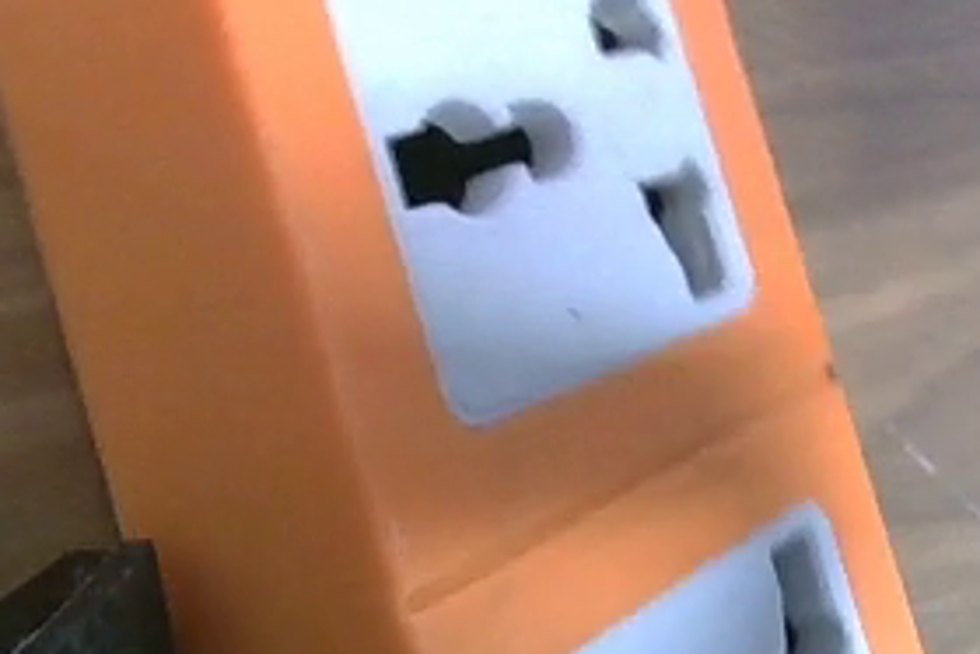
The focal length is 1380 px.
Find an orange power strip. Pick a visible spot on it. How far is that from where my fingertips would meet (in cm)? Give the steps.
Where the fingertips would meet: at (586, 632), depth: about 9.5 cm
Orange power strip: at (484, 617), depth: about 8.2 cm
Forward = object depth - fingertip depth = 8.2 - 9.5 = -1.3 cm
Right of the fingertips: about -0.6 cm
Down from the fingertips: about -0.5 cm
Total distance = sqrt(forward^2 + right^2 + down^2) = sqrt((-1.3)^2 + (-0.6)^2 + (-0.5)^2) = 1.5 cm
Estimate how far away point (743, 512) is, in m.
0.10
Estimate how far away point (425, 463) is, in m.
0.08
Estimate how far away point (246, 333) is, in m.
0.08
